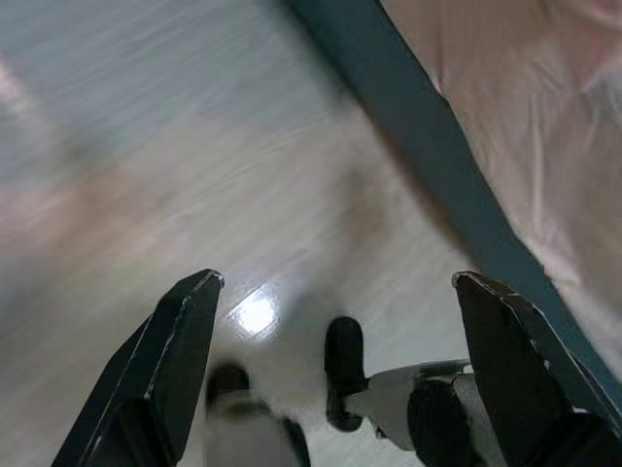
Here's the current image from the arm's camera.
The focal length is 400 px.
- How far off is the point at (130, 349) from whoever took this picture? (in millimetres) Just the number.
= 74
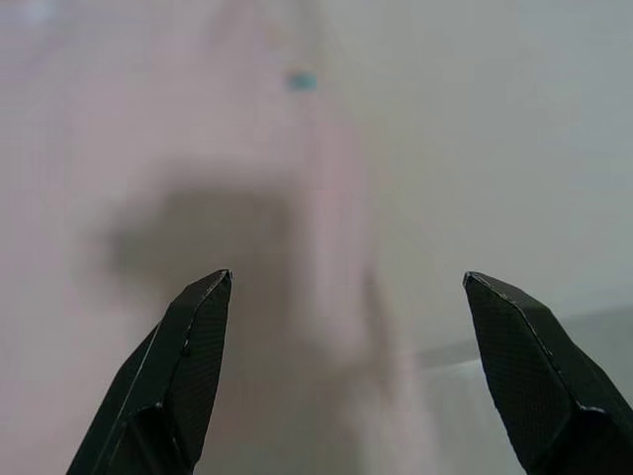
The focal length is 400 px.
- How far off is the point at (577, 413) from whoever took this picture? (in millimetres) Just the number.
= 66
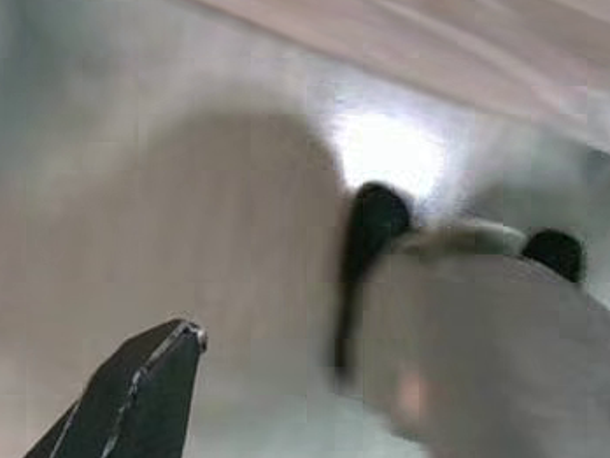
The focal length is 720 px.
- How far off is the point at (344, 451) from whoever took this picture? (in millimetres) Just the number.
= 640
